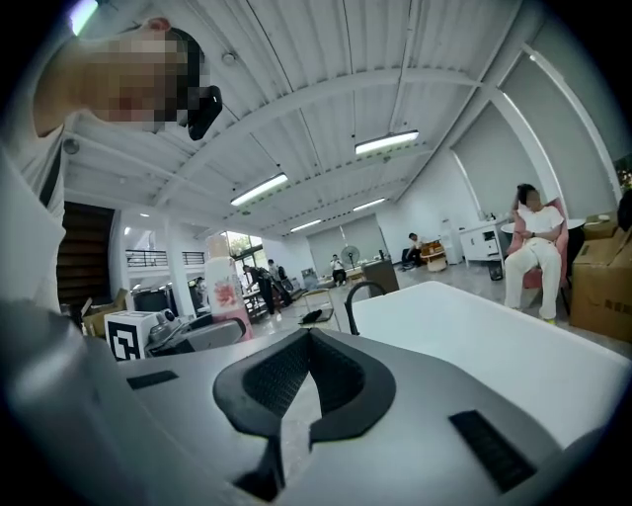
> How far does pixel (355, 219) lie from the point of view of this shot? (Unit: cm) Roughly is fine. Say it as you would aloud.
five hundred one centimetres
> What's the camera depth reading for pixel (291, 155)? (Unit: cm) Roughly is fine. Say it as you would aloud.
two hundred thirty centimetres
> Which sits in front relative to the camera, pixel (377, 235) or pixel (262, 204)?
pixel (262, 204)
